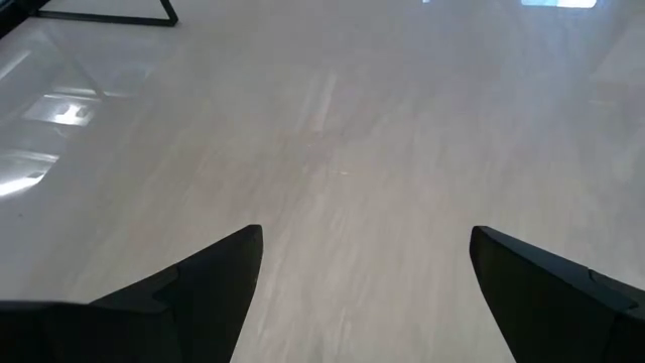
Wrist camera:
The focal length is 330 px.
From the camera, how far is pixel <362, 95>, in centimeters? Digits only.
26.2
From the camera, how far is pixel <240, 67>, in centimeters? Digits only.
29.7
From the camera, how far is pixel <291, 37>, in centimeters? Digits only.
31.3
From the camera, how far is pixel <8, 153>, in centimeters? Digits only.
26.6
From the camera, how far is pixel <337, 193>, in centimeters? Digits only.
21.7
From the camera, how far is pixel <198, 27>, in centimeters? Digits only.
33.9
